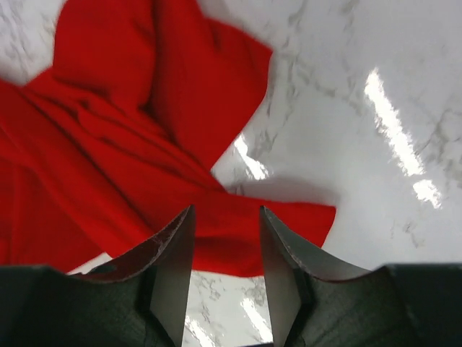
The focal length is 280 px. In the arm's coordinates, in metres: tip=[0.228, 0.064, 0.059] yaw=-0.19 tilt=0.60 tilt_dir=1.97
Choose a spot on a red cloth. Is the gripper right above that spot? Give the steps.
Red cloth: at (112, 139)
Going straight down, the gripper lands at: (253, 177)
Offset right in the image: about -0.097 m
Offset up in the image: about 0.025 m
Image right, in the arm's axes = (cos(yaw), sin(yaw)) = (cos(-0.19), sin(-0.19)) = (0.982, -0.189)
Image up, in the arm's axes = (-sin(yaw), cos(yaw)) = (0.189, 0.982)
Move = offset right * image right + offset up * image up = -0.097 * (0.982, -0.189) + 0.025 * (0.189, 0.982) = (-0.091, 0.043) m
New position = tip + move = (0.228, 0.064) + (-0.091, 0.043) = (0.137, 0.107) m
Distance to move = sqrt((-0.091)^2 + 0.043^2) = 0.101 m
Lined up (within 0.02 m)? 0.101 >= 0.02, so no
